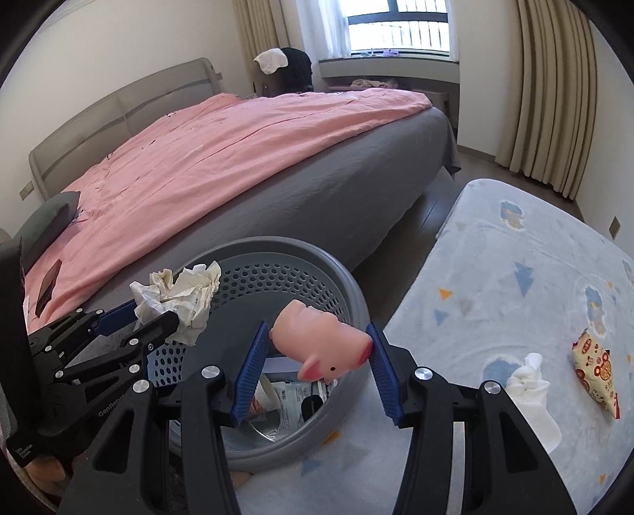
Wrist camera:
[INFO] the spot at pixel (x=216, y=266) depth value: 21.4 cm
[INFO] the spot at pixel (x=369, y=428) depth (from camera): 15.2 cm
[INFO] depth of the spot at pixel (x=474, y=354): 17.5 cm
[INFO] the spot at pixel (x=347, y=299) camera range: 22.3 cm
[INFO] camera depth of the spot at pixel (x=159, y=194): 33.7 cm
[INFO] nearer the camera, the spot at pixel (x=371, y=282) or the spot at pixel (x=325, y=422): the spot at pixel (x=325, y=422)
